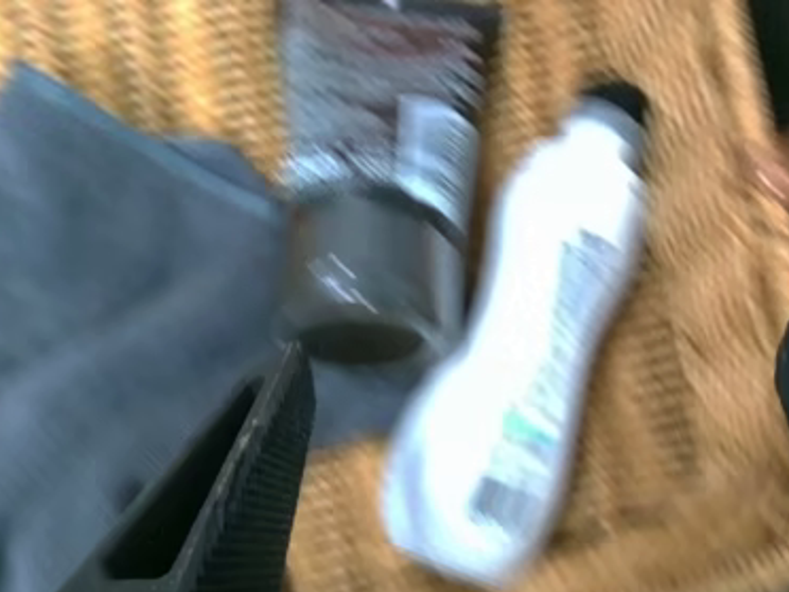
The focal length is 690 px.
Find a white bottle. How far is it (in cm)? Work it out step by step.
Pixel: (486, 433)
Edges: (446, 573), (602, 86)
Apparent span = √((602 - 446)² + (573 - 86)²) = 511 px
Physical span ≈ 14.7 cm
Distance = focal length · physical span / apparent span = 690 · 14.7 / 511 = 19.8 cm
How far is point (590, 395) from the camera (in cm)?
21.4
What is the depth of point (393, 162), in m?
0.172
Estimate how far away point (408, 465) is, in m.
0.183
